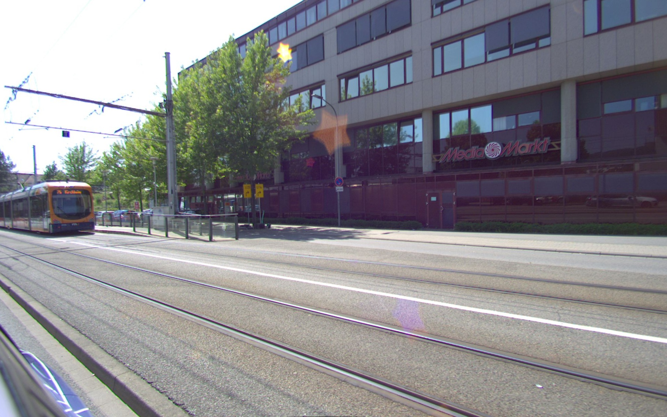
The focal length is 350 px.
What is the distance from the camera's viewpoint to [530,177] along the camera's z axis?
17036mm

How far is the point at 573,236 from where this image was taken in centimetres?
1343

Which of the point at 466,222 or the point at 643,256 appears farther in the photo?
the point at 466,222

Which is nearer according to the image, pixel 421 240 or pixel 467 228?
pixel 421 240

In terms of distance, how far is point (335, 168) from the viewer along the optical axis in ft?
88.7

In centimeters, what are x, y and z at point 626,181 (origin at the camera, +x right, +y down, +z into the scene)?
(1266, -107, 1473)

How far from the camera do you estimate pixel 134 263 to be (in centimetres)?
893

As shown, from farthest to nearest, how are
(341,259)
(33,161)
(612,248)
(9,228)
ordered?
(33,161)
(9,228)
(612,248)
(341,259)

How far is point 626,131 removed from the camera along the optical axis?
53.1 feet

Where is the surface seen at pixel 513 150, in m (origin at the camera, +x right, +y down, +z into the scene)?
(10.04, -2.97, 18.75)

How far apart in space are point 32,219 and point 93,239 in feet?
31.6

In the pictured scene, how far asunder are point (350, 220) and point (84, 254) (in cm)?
1583

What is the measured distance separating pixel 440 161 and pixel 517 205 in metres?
5.53

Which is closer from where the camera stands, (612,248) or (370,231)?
(612,248)

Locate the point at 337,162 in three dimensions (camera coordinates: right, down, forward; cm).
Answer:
(72, -338, 2690)

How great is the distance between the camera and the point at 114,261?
9.69 meters

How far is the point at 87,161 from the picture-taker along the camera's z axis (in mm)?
51944

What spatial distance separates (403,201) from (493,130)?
21.4 ft

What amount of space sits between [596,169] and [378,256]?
13.0 meters

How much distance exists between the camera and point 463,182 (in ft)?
62.6

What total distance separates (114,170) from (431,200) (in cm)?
3261

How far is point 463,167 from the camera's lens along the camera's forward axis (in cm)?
2124

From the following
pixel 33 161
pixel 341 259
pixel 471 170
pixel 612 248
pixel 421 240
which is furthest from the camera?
pixel 33 161
